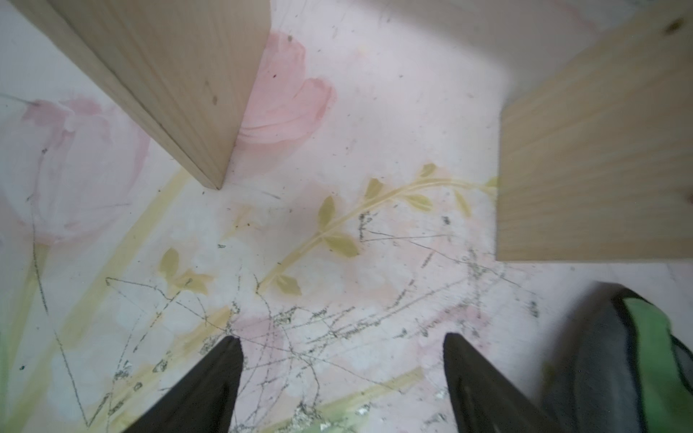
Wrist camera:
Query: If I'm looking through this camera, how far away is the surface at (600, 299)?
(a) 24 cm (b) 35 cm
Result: a
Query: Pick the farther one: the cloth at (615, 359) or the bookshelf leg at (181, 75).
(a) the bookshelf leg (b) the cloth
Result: b
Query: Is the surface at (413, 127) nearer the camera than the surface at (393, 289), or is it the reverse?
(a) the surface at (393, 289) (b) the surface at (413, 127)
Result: a
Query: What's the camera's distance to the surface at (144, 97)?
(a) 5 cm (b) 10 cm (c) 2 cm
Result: b
